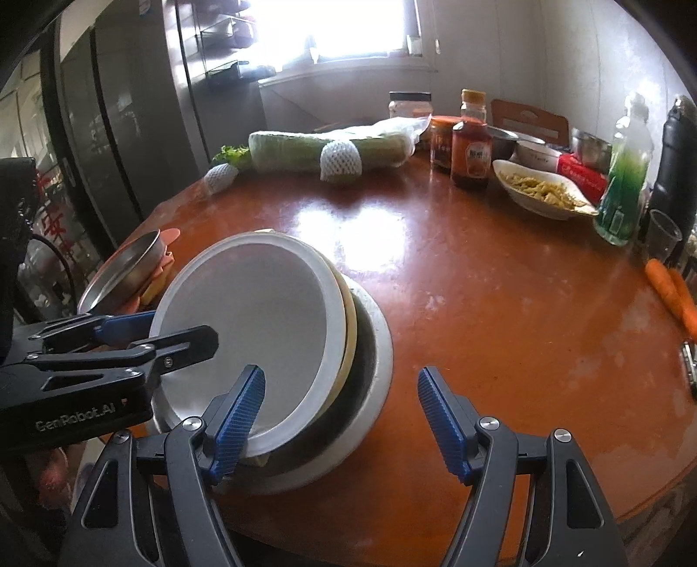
Determine whether the spot at (339, 140) is positioned at a distance of less than 820 millimetres from the camera. (yes/no)
=> Yes
Please identify which of the white bowl near (261, 322) and the spot at (443, 149) is nearest the camera.
=> white bowl near (261, 322)
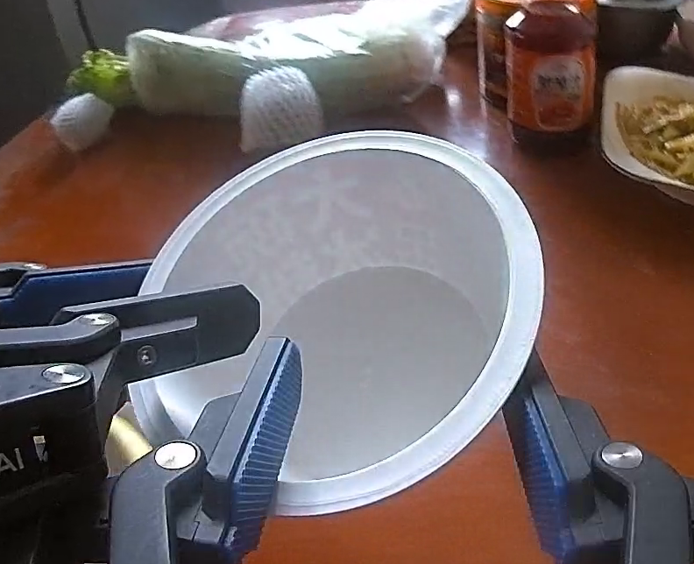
Determine whether the spot at (77, 178) is positioned at a distance of less than 200 millimetres from the camera. (yes/no)
=> No
Please identify which of the spot at (10, 121) and the spot at (75, 6) is nearest the camera.
=> spot at (75, 6)
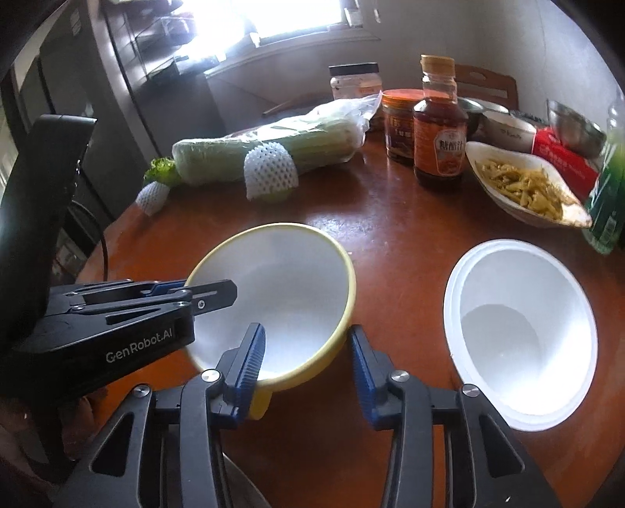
Determine whether the spot at (165, 120) is positioned at a distance of less than 600 millimetres from the camera. (yes/no)
=> No
Please identify which of the spot at (209, 190) and the spot at (298, 358) is nearest the camera.
=> spot at (298, 358)
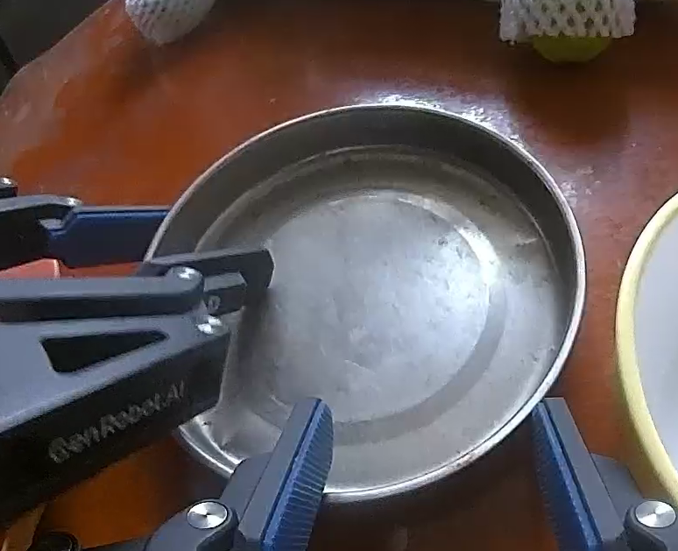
Determine whether the spot at (393, 97) is positioned at a distance of less than 100 millimetres from the camera. (yes/no)
=> No
Please identify which of the spot at (65, 137) and the spot at (156, 510) is nearest the camera.
=> spot at (156, 510)
